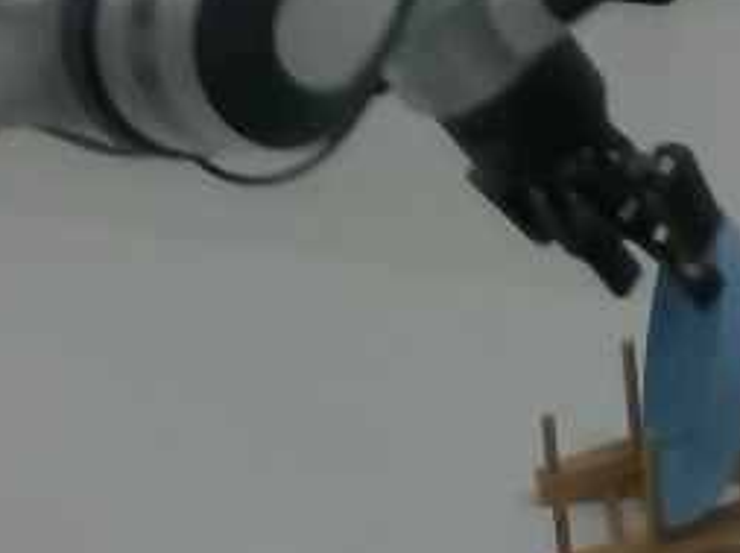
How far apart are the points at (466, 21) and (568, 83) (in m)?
0.069
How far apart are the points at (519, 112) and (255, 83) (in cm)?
15.7
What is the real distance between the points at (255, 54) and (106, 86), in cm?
8.7
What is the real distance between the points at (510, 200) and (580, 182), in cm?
7.3
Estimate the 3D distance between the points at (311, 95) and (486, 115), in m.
0.127
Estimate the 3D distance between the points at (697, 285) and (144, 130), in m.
0.295
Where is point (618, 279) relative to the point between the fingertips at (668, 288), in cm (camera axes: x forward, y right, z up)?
1.5, -2.4, 0.5
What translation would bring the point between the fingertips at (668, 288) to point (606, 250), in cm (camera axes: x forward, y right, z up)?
0.7, -3.1, 2.0
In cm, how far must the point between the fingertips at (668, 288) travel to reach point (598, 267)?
3.8
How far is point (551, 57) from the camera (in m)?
0.801
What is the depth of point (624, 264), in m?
0.938
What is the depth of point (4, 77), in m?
0.748
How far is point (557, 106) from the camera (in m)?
0.808
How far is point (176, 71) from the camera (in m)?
0.699
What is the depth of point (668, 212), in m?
0.825
